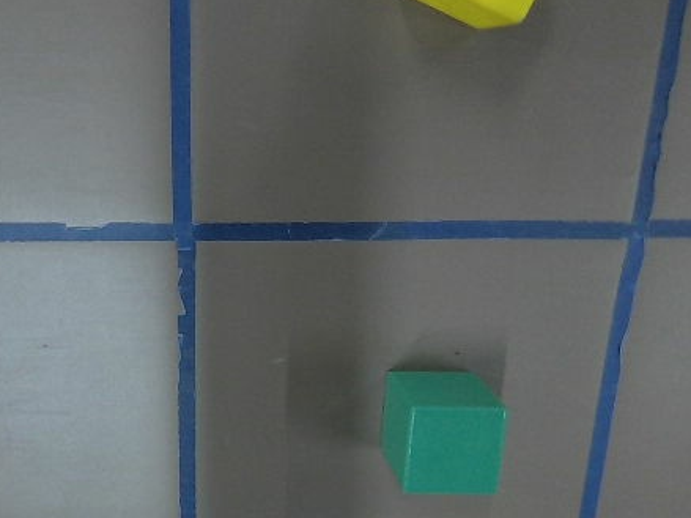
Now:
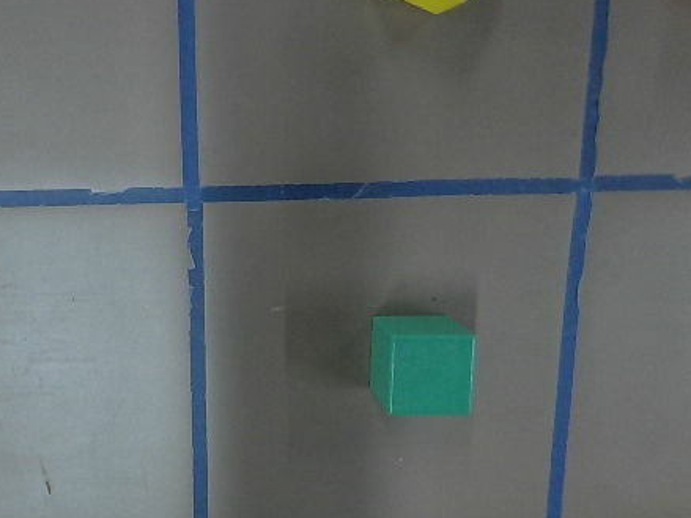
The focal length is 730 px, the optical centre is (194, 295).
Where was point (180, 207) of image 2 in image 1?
[169, 245]
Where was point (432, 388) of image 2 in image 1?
[453, 465]
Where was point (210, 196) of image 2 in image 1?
[204, 233]
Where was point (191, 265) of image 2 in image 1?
[181, 310]
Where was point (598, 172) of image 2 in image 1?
[655, 216]
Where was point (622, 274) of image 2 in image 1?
[672, 330]
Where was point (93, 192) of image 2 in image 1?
[68, 227]
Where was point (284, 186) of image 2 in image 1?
[290, 224]
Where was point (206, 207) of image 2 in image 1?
[200, 246]
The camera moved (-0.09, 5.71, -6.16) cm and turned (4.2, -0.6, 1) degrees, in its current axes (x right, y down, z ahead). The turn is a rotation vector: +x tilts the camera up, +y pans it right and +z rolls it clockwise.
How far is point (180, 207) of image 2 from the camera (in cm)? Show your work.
Same point in image 1: (169, 245)
Lens distortion: small
Corrected for the turn = (169, 245) rotated by (-4.2, 0.6, -1) degrees = (176, 299)
Shift in y = 299 − 207 = 92 px
Pixels from centre = 299 − 295 = 4 px
Depth = (focal length × move down − pixels from centre × move ahead) ÷ shift = (730 × 5.71 − 4 × (-6.16)) ÷ 92 = (4168.3 − (-24.64)) ÷ 92 = 4192.94 ÷ 92 = 45.6 cm
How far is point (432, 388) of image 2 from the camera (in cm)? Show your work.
Same point in image 1: (453, 465)
Lens distortion: small
Corrected for the turn = (453, 465) rotated by (-4.2, 0.6, -1) degrees = (470, 519)
Shift in y = 519 − 388 = 131 px
Pixels from centre = 519 − 295 = 224 px
Depth = (focal length × move down − pixels from centre × move ahead) ÷ shift = (730 × 5.71 − 224 × (-6.16)) ÷ 131 = (4168.3 − (-1379.84)) ÷ 131 = 5548.14 ÷ 131 = 42.4 cm
